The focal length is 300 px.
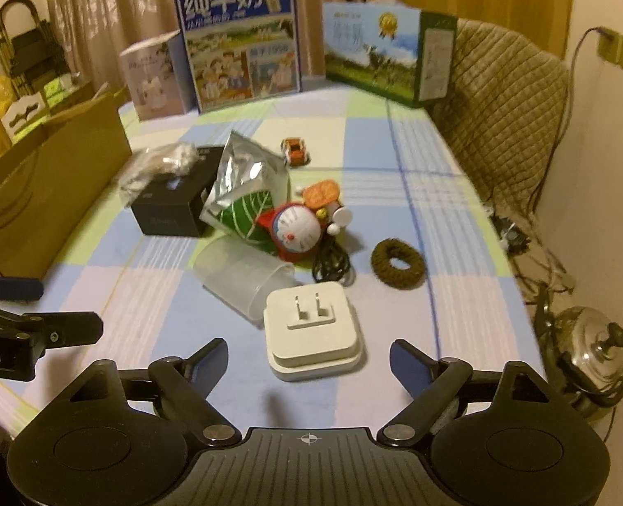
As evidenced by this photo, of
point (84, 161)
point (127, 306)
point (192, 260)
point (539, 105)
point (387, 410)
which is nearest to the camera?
point (387, 410)

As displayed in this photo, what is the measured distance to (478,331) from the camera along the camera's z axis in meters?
0.215

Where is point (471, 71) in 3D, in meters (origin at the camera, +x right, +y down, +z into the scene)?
(0.383, -0.442, 0.574)

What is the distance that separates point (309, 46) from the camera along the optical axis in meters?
1.235

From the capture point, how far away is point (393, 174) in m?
0.372

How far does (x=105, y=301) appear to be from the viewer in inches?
10.07

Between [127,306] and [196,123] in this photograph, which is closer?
[127,306]

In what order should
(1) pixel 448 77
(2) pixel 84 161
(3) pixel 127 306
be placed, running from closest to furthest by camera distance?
(3) pixel 127 306, (2) pixel 84 161, (1) pixel 448 77

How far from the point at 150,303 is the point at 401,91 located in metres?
0.547

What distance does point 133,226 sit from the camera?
334 mm

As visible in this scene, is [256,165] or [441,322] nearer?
[441,322]

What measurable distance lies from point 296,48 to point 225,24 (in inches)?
6.03

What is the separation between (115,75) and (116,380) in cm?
206.0

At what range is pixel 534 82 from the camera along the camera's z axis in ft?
1.797

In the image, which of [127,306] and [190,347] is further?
[127,306]

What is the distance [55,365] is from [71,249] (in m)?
0.173

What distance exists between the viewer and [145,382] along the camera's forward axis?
0.077m

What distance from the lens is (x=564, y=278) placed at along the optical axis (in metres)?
0.612

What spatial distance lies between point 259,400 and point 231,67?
1.915 feet

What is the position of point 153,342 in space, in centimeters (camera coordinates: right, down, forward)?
(-13.1, 7.3, 22.4)

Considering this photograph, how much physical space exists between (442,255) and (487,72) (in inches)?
23.96

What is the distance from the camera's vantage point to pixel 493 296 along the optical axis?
237 millimetres

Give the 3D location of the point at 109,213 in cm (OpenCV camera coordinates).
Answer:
(-27.8, -5.9, 35.9)
